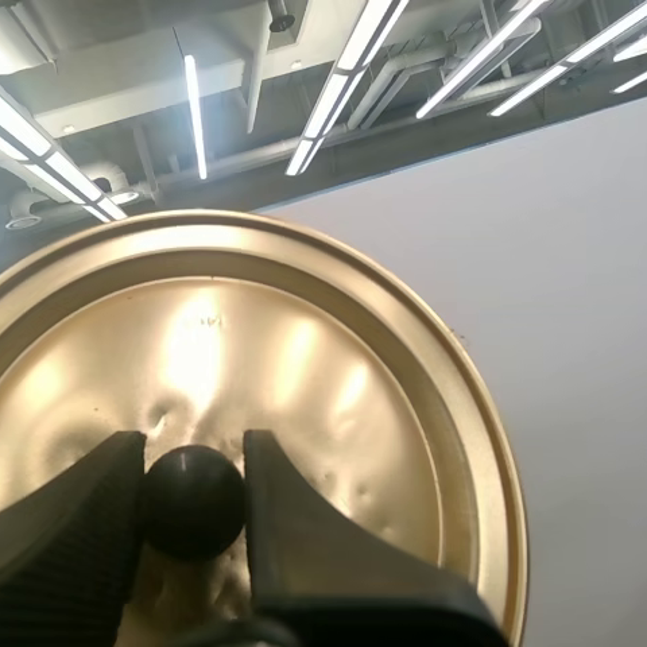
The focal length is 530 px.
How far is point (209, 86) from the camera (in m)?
4.053
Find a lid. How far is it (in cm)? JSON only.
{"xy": [351, 405], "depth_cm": 14.3}
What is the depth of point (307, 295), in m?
0.150
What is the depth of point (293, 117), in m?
4.698
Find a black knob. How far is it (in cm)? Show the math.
Pixel: (194, 506)
Edge pixels: (192, 445), (192, 561)
Size in pixels = 561 - 445 = 116 px
Physical size ≈ 2.5 cm
Depth = focal length · physical size / size in pixels = 530 · 2.5 / 116 = 11.4 cm
